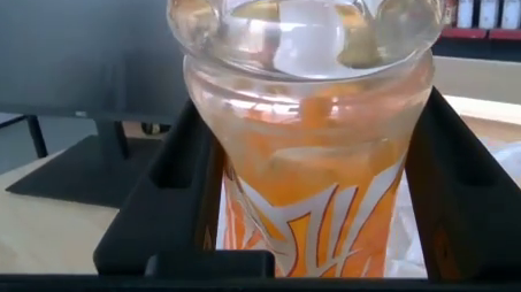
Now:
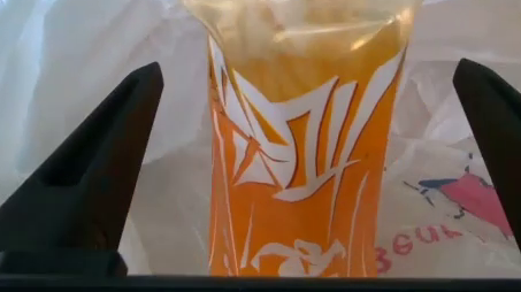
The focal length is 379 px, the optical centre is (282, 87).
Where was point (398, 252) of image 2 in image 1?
out of view
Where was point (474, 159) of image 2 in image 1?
hidden
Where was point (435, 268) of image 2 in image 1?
out of view
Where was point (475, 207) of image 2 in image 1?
out of view
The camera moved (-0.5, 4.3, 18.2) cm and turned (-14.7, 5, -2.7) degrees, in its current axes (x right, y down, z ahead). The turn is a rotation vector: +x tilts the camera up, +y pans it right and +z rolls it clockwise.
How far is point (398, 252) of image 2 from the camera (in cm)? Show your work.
In image 1: out of view, so can't triangulate
Depth: about 17.8 cm
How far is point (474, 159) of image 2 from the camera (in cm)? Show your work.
In image 1: hidden, so can't triangulate
Depth: about 22.0 cm
